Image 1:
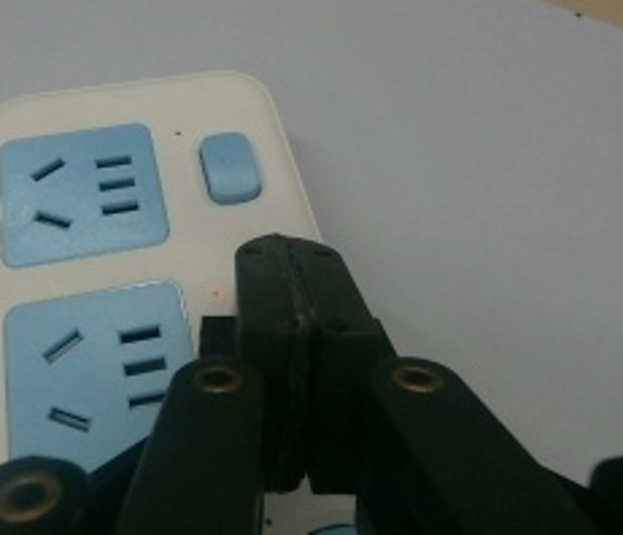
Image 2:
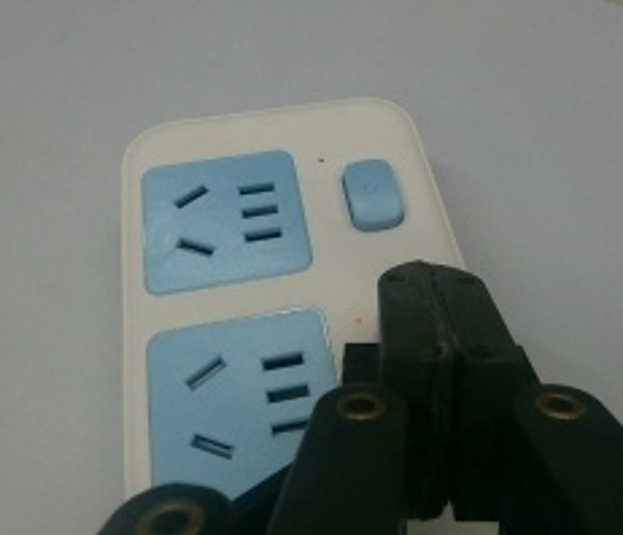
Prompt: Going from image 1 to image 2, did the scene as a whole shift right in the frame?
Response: yes

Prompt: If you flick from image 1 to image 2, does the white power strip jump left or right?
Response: right

